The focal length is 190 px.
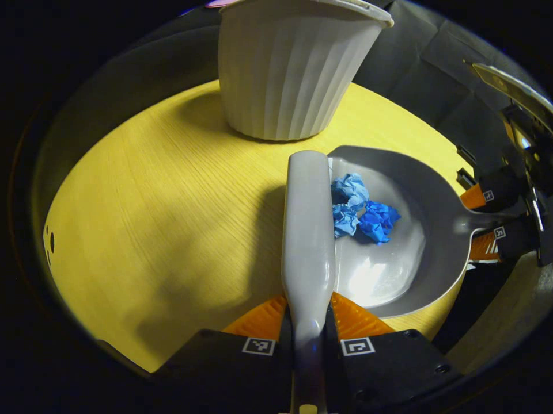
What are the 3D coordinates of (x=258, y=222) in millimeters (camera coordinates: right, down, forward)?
(-19, 19, 193)

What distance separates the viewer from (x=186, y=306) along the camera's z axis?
5.80 inches

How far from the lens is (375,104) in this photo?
1.130ft

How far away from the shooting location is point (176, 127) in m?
0.258

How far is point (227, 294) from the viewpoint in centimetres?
15.7

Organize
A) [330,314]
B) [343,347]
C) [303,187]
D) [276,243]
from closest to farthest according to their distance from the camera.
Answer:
[343,347] < [330,314] < [303,187] < [276,243]

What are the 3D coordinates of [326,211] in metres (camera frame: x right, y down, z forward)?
(0.036, 0.003, 0.128)

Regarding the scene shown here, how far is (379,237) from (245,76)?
0.241 m

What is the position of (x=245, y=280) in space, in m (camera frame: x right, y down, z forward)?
(-0.032, 0.080, 0.164)

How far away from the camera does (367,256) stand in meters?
0.170

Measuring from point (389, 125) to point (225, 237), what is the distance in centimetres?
39.3

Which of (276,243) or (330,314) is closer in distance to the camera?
(330,314)

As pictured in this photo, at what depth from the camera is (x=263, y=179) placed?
0.720 feet

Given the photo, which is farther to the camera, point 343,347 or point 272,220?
point 272,220

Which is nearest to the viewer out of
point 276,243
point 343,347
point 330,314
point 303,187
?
point 343,347

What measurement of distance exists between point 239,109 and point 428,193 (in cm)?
26.5

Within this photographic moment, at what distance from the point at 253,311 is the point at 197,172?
190 millimetres

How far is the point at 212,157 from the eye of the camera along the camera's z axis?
9.08 inches

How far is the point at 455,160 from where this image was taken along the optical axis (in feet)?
0.918

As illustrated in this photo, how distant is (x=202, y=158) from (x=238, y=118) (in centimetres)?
7.7

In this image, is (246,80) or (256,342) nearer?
(256,342)

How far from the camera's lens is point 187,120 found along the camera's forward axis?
268mm

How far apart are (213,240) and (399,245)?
0.205m
